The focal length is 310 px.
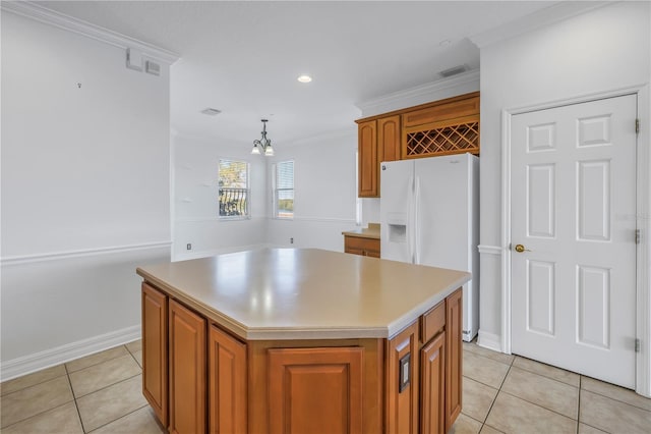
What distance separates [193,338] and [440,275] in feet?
3.97

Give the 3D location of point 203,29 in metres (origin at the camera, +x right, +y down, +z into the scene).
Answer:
(-0.98, -1.51, 2.49)

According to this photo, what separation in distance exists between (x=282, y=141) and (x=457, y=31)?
494 cm

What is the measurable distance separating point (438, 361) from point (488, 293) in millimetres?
1634

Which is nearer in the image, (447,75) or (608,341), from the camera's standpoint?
(608,341)

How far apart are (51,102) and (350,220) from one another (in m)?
4.55

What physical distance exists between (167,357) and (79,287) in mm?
1625

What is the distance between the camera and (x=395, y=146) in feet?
12.2

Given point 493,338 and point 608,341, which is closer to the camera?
point 608,341

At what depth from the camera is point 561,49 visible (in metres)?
2.28

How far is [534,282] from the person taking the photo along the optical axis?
2.45m

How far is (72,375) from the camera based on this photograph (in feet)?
7.39

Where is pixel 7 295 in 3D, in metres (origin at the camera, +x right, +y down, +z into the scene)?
(-2.26, 0.56, 2.20)

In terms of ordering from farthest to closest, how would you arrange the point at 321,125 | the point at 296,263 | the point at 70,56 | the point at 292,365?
the point at 321,125, the point at 70,56, the point at 296,263, the point at 292,365

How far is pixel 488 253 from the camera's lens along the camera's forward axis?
106 inches

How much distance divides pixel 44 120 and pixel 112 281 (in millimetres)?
1361

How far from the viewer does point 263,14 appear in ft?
7.59

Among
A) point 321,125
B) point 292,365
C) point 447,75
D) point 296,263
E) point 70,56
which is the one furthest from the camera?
point 321,125

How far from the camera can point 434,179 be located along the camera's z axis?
2.96 m

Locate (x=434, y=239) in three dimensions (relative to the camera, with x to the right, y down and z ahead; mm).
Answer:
(1046, 219, 2957)

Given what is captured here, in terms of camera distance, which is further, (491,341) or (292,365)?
(491,341)

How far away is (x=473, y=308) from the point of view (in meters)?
2.83

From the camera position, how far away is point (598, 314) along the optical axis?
2.17m
